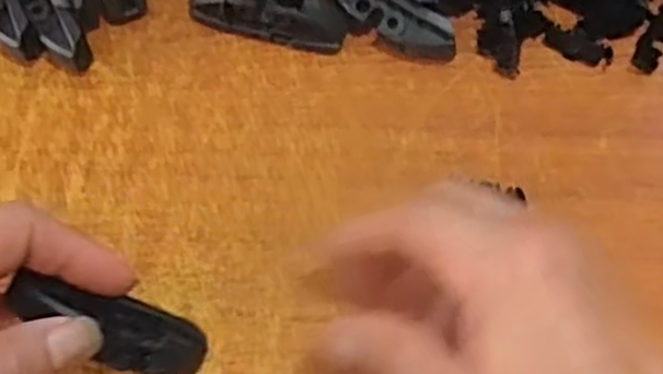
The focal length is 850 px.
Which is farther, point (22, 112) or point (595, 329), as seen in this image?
point (22, 112)

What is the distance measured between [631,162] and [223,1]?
0.630ft

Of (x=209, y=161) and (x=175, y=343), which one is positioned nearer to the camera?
(x=175, y=343)

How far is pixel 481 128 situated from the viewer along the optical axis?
372mm

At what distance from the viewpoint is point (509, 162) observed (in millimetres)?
363

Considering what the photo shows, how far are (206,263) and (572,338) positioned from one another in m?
0.164

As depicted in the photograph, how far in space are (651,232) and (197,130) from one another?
0.196 m

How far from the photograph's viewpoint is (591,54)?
38.4 centimetres

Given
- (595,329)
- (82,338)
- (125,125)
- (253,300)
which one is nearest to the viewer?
(595,329)

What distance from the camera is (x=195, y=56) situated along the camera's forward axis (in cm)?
39.3

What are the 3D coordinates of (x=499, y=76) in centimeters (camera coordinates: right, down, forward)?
(7.5, -5.0, 38.2)

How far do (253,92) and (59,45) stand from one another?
0.087 m

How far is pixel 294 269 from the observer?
0.344 meters

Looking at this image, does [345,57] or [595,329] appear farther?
[345,57]

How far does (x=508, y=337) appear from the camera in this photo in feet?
0.778

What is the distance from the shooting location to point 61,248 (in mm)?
289

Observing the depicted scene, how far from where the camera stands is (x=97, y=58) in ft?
1.289

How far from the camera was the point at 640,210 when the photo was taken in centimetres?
34.9

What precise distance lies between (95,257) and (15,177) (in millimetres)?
92

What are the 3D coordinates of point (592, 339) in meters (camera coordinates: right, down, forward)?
(0.072, 0.042, 0.235)

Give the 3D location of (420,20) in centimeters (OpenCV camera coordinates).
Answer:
(3.9, -7.4, 37.7)

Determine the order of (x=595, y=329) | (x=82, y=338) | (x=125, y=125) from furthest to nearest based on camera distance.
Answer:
(x=125, y=125) → (x=82, y=338) → (x=595, y=329)

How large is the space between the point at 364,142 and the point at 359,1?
6.6cm
